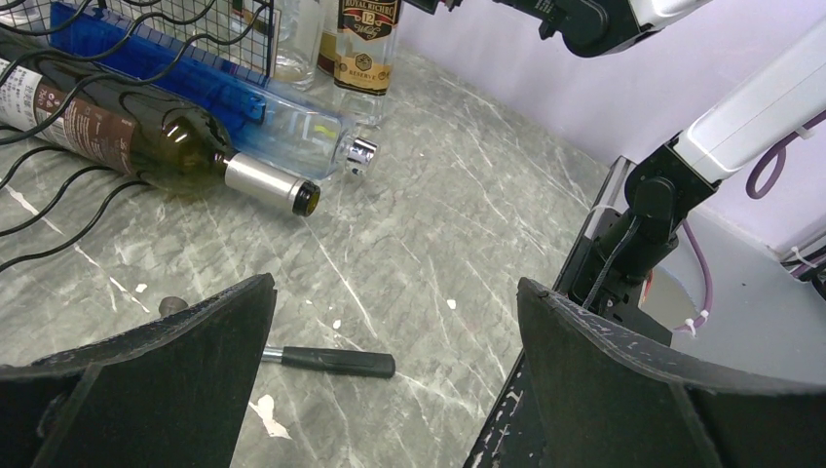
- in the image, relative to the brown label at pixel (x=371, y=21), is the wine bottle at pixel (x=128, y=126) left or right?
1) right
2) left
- 2
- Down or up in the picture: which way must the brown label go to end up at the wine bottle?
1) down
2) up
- 1
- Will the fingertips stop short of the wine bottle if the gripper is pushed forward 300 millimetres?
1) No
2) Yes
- 1
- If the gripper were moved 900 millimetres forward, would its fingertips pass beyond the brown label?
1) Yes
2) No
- 1
